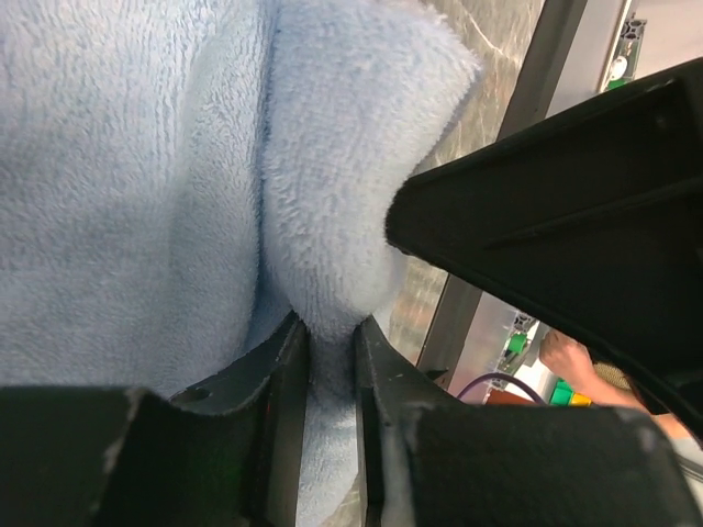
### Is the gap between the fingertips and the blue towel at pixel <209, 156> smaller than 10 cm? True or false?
true

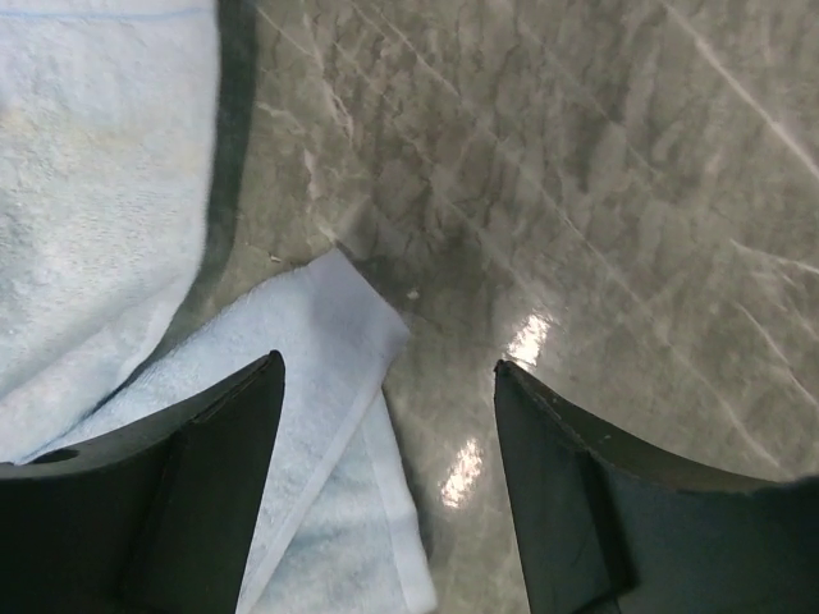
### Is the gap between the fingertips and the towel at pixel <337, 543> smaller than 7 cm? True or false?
false

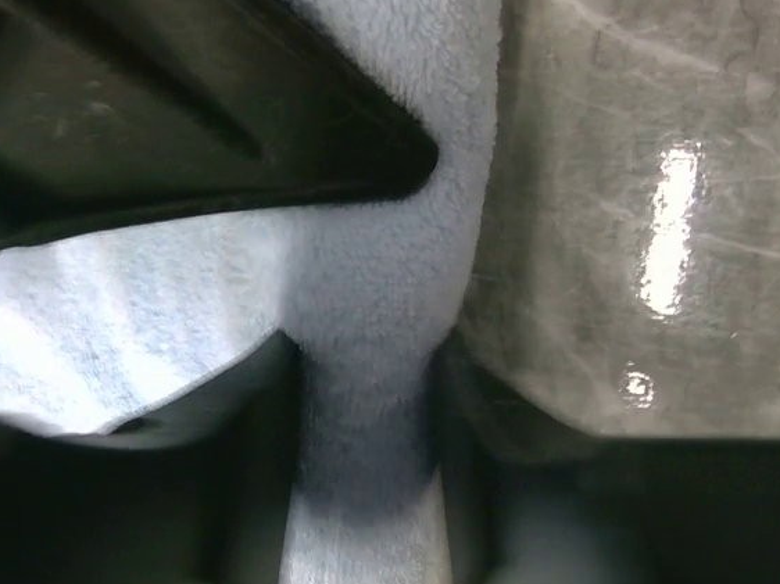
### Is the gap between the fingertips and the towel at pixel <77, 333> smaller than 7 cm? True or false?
false

